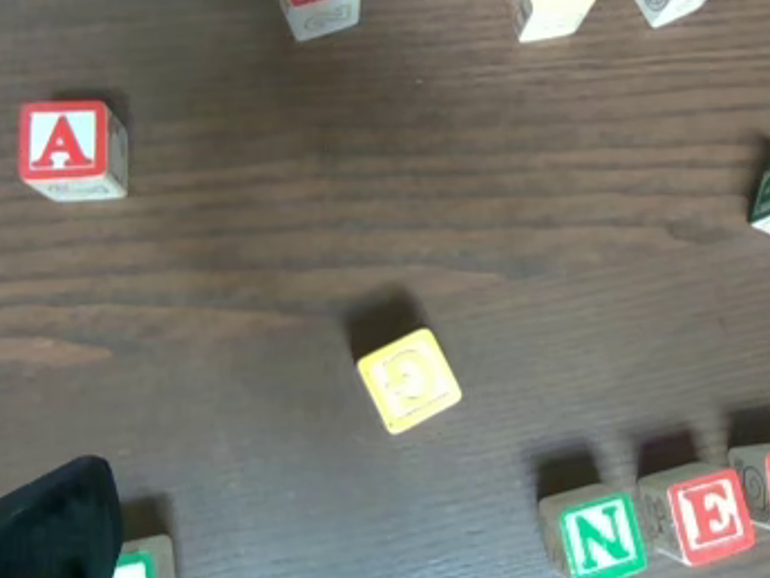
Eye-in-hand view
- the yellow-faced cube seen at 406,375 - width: 3 cm.
